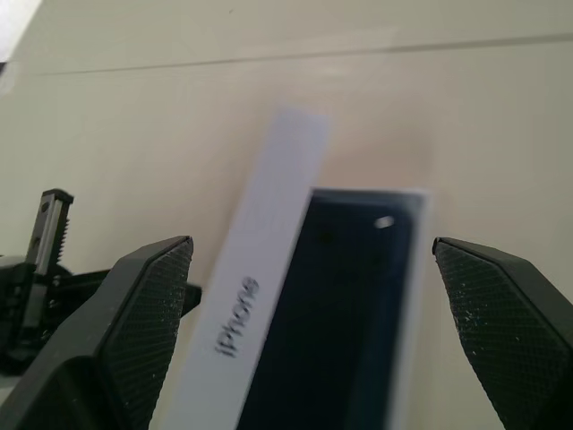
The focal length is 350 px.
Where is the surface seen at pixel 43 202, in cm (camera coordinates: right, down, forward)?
(-13.5, -0.7, 19.8)

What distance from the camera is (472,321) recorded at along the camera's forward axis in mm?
84

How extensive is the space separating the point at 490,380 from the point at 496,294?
19mm

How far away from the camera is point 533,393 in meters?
0.063

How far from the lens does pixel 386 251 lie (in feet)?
0.582

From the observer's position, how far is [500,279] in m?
0.073

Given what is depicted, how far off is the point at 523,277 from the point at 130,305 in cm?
7.7

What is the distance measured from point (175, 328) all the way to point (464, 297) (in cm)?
7.3

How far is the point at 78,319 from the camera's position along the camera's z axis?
6.2cm

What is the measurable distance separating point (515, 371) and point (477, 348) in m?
0.013

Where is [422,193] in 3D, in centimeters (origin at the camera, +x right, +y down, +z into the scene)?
(7.9, -1.2, 20.0)

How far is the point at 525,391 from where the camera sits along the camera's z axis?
6.5 centimetres

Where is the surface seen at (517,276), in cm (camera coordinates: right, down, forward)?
(4.8, 1.3, 7.2)

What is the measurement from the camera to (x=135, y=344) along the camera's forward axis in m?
0.065

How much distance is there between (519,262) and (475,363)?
0.025 metres

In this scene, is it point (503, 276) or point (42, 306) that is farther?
point (42, 306)

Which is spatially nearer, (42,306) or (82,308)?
(82,308)

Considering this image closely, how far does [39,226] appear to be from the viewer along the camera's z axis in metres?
0.191

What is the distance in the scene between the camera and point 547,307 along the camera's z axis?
6.3cm

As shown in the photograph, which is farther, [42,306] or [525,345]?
[42,306]
